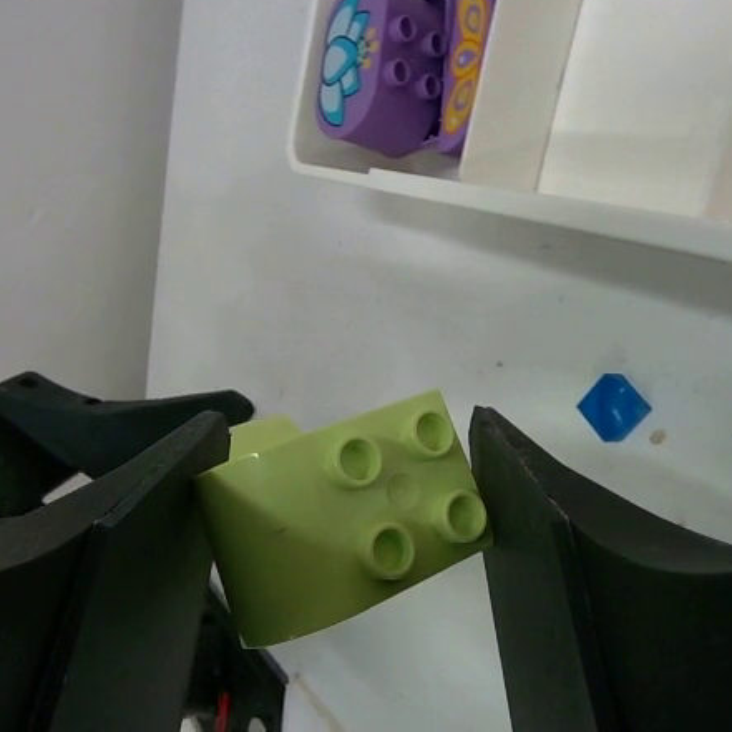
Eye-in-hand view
bigger irl: the yellow-green lego at <334, 517> or the tiny blue lego at <611, 407>? the yellow-green lego
To get the tiny blue lego at <611, 407> to the horizontal middle of the wrist-camera image, which way does it need to be moved sideways? left
The yellow-green lego at <334, 517> is staying where it is; to get the tiny blue lego at <611, 407> there, must it go farther from the camera or closer to it? closer
Which way along the image's horizontal axis does the yellow-green lego at <334, 517> need to go to meet the tiny blue lego at <611, 407>? Reply with left or right. right
